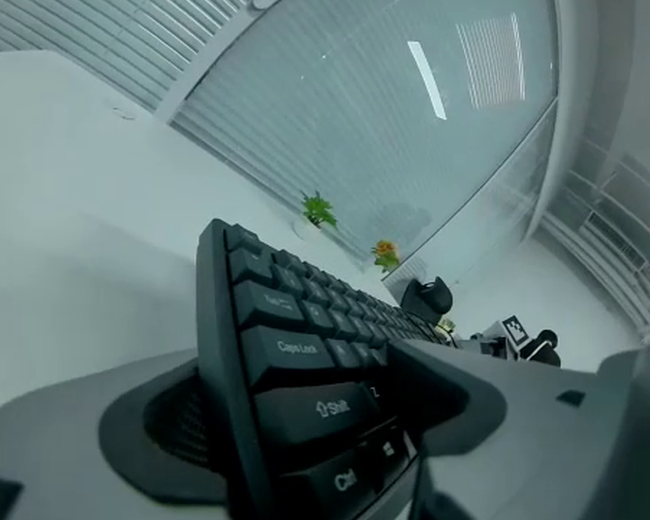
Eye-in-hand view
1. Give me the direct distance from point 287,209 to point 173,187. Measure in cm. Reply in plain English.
The Euclidean distance from point 287,209 to point 173,187 measures 34.8 cm.
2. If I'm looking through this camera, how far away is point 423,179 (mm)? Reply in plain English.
Point 423,179 appears at a camera distance of 724 mm.
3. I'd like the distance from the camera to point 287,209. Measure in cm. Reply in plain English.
Along the camera's viewing axis, point 287,209 is 58.1 cm out.
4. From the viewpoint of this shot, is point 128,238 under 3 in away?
no
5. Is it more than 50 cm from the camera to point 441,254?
yes
